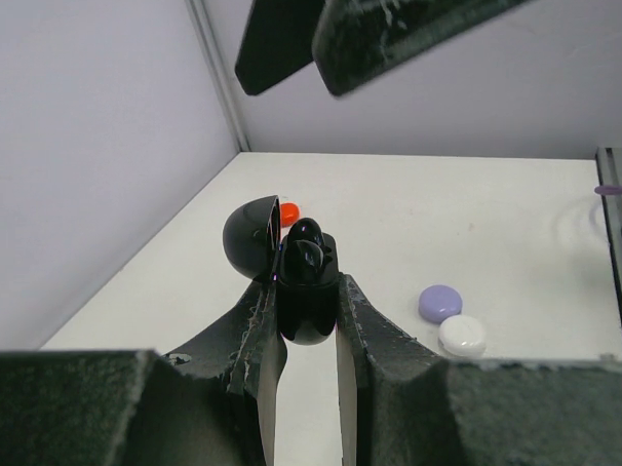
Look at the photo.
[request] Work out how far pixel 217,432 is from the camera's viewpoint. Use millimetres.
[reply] Its depth is about 56 millimetres.
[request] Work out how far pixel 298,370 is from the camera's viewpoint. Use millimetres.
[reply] Its depth is about 458 millimetres.
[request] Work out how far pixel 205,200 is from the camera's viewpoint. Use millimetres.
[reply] Its depth is about 805 millimetres.
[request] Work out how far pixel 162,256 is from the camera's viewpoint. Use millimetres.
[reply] Its depth is about 688 millimetres.
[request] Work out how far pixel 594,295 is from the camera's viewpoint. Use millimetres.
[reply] Its depth is about 455 millimetres.
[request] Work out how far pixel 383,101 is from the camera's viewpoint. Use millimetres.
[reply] Its depth is about 779 millimetres.
